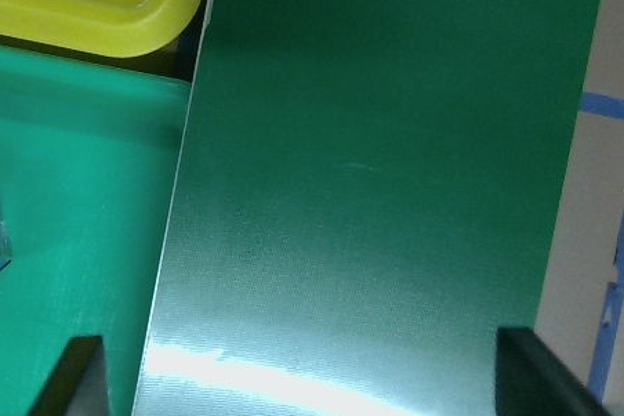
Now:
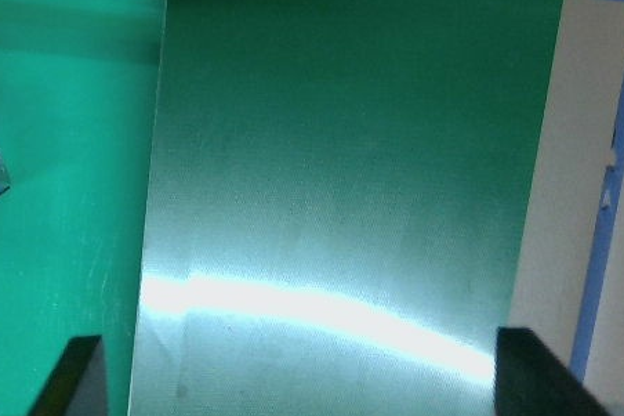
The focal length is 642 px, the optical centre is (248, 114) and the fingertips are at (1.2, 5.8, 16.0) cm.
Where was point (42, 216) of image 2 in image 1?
[40, 293]
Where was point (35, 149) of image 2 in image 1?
[40, 225]
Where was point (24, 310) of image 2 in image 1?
[11, 390]
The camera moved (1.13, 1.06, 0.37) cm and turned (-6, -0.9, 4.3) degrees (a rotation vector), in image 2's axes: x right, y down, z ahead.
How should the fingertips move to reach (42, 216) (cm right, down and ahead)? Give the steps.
Same point in image 1: (40, 293)
Lens distortion: small
With the camera's turn undone = (40, 293) rotated by (6, 0.9, -4.3) degrees = (67, 236)
Parallax in x = 67 − 42 = 25 px
Pixels from centre = 67 − 248 = -181 px
Depth = (focal length × move right − pixels from centre × move ahead) ÷ parallax = (642 × 1.13 − (-181) × 0.37) ÷ 25 = (725.46 − (-66.97)) ÷ 25 = 792.43 ÷ 25 = 31.7 cm
Right of the camera = (x − centre x) × depth ÷ focal length = (42 − 248) × 31.7 ÷ 642 = -10.2 cm
Down from the camera = (y − centre y) × depth ÷ focal length = (216 − 114) × 31.7 ÷ 642 = 5.0 cm
From the fingertips = (right, down, depth) − fingertips = (-10.2, 5.0, 31.7) − (1.2, 5.8, 16.0) = (-11.4, -0.8, 15.7) cm
Between the fingers? no
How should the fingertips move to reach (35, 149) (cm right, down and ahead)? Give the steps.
Same point in image 1: (40, 225)
Lens distortion: small
With the camera's turn undone = (40, 225) rotated by (6, 0.9, -4.3) degrees = (60, 171)
Parallax in x = 60 − 35 = 25 px
Pixels from centre = 60 − 248 = -188 px
Depth = (focal length × move right − pixels from centre × move ahead) ÷ parallax = (642 × 1.13 − (-188) × 0.37) ÷ 25 = (725.46 − (-69.56)) ÷ 25 = 795.02 ÷ 25 = 31.8 cm
Right of the camera = (x − centre x) × depth ÷ focal length = (35 − 248) × 31.8 ÷ 642 = -10.6 cm
Down from the camera = (y − centre y) × depth ÷ focal length = (149 − 114) × 31.8 ÷ 642 = 1.7 cm
From the fingertips = (right, down, depth) − fingertips = (-10.6, 1.7, 31.8) − (1.2, 5.8, 16.0) = (-11.8, -4.1, 15.8) cm
Between the fingers? no
